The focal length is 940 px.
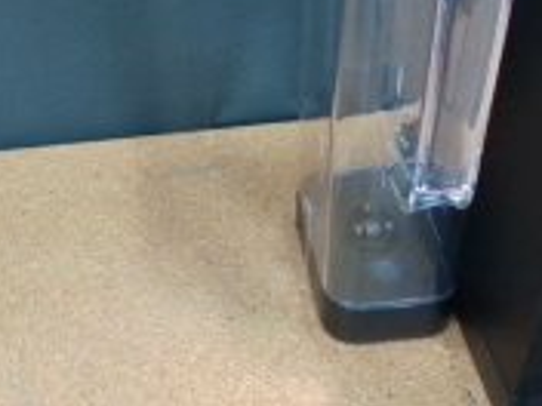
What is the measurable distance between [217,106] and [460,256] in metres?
0.244

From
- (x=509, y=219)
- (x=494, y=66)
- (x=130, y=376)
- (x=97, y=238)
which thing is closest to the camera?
(x=494, y=66)

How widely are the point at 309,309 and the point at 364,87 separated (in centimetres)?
17.9

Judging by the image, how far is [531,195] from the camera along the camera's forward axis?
0.432m

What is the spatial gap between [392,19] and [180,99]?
0.315m

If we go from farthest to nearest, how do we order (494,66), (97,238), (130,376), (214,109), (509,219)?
1. (214,109)
2. (97,238)
3. (130,376)
4. (509,219)
5. (494,66)

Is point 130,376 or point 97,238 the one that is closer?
point 130,376

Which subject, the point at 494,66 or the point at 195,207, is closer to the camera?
the point at 494,66

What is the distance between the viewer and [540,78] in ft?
1.327

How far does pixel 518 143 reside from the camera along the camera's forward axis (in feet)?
1.431

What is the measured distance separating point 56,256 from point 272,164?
164 mm

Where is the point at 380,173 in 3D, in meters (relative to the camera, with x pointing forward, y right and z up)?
(0.474, 0.055, 0.015)

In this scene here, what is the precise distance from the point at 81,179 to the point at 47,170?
2.7 cm

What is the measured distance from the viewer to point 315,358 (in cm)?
53.9

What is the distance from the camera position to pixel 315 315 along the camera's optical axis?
56.2 centimetres

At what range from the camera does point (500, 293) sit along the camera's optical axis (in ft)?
1.592

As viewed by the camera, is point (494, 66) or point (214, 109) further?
point (214, 109)

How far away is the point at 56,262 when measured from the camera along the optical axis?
58.8cm

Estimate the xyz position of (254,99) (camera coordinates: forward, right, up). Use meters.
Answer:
(0.702, -0.013, 0.077)

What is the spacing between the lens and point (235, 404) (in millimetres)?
516

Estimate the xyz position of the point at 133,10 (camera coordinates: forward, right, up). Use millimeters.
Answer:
(637, -94, 132)

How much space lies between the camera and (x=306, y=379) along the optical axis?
0.528 metres

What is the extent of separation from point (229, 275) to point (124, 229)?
0.262 feet
